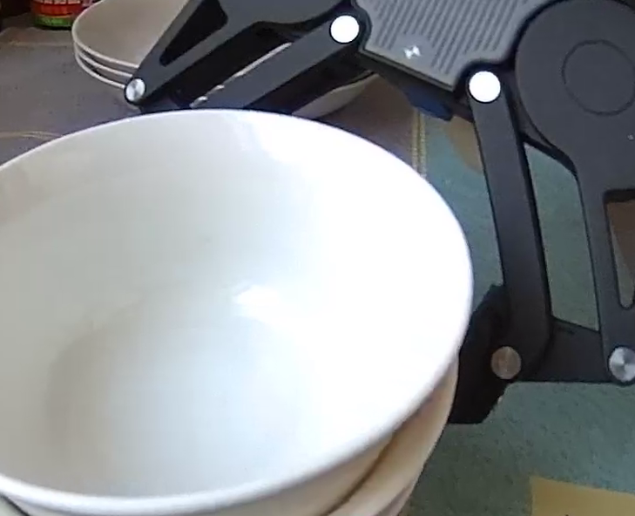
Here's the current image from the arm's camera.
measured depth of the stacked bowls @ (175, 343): 14.4 cm
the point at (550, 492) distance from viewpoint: 18.3 cm
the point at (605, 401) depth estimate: 21.7 cm
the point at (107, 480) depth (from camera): 11.7 cm
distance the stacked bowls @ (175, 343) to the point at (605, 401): 16.0 cm
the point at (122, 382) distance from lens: 13.5 cm
